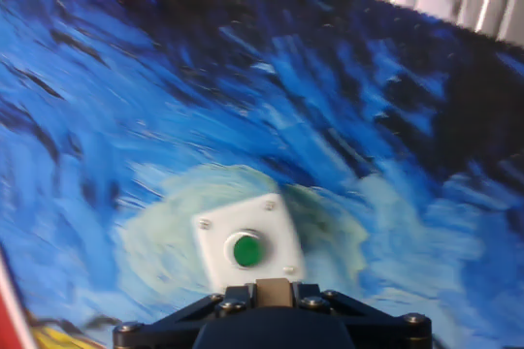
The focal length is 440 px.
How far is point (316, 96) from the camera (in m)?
0.39
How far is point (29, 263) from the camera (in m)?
0.41
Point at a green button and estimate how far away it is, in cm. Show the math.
Pixel: (246, 246)
Opposite edges: (237, 240), (258, 262)
Apparent span = √((258 - 237)² + (262 - 240)²) = 30 px
Physical span ≈ 2.1 cm
Depth = focal length × physical span / apparent span = 440 × 2.1 / 30 = 30.8 cm
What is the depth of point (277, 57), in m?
0.39
